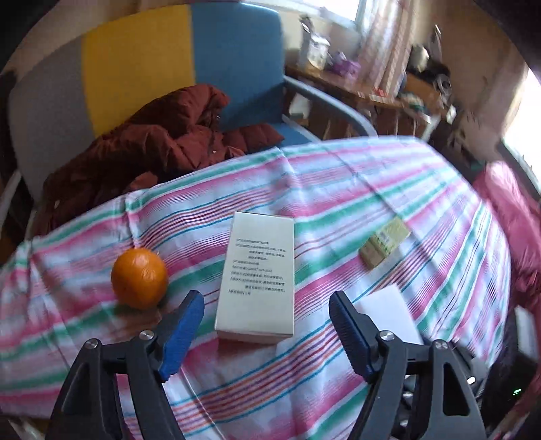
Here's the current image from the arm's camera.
(1) Of the surface at (123,185) and the tall beige carton located at (257,276), which sits deeper in the scene?
Solution: The more distant is the surface at (123,185).
(2) How far off is the round orange located at (140,278) from whoever took this picture?
Solution: It's about 138 mm away.
(3) How far apart are the surface at (144,79) and the tall beige carton located at (257,276) in real space, point to point?
Solution: They're about 700 mm apart.
